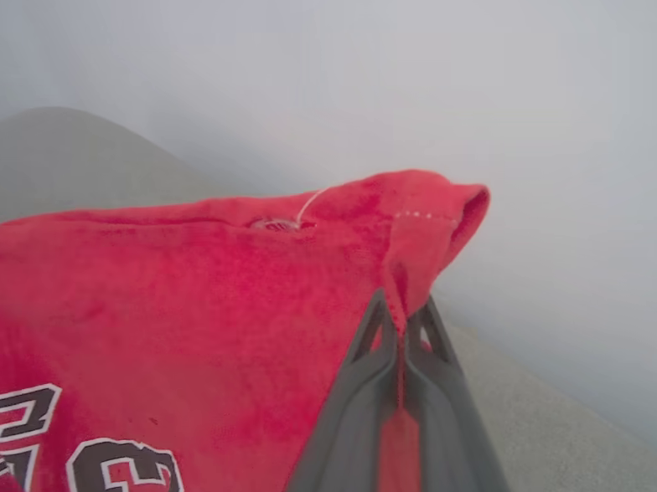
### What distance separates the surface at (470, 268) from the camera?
492 mm

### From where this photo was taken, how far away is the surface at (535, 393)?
354 mm

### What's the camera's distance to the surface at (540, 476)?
312 mm

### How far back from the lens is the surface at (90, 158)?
488 mm

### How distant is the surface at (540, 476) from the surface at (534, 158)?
269 mm

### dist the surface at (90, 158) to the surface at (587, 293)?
566 mm

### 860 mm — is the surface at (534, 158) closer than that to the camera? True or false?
true

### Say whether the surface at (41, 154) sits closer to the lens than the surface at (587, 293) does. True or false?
false

